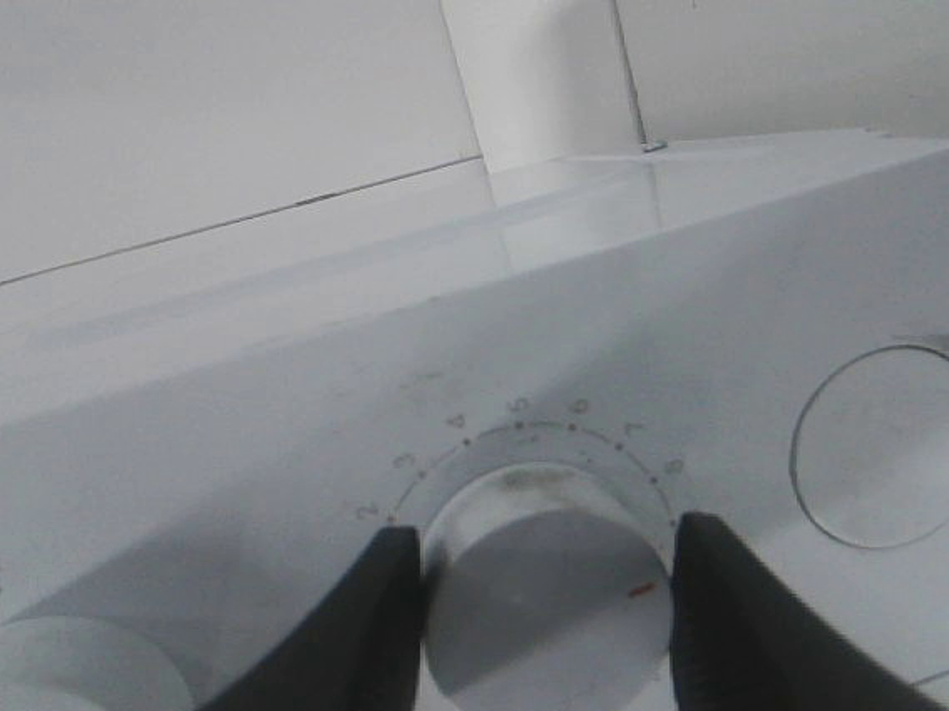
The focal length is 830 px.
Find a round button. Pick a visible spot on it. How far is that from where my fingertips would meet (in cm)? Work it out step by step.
Where the fingertips would meet: pixel (534, 588), depth: about 12.0 cm
Round button: pixel (889, 455), depth: about 14.1 cm
Ahead = object depth - fingertip depth = 14.1 - 12.0 = 2.1 cm
Right of the fingertips: about 5.9 cm
Down from the fingertips: about -1.7 cm
Total distance = sqrt(ahead^2 + right^2 + down^2) = sqrt(2.1^2 + 5.9^2 + (-1.7)^2) = 6.5 cm
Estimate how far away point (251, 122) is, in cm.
68.9
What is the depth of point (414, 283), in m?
0.14
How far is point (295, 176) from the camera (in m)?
0.71
